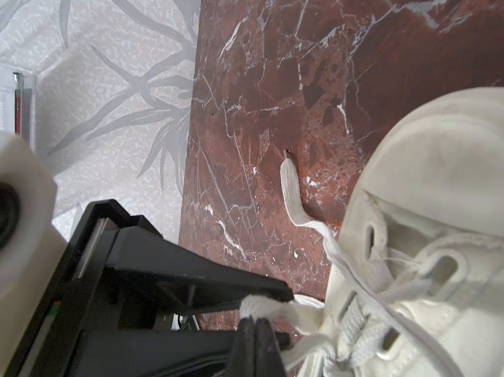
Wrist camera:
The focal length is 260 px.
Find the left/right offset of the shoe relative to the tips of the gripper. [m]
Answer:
Right by 0.081 metres.
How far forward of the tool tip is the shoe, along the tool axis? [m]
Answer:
About 0.010 metres.
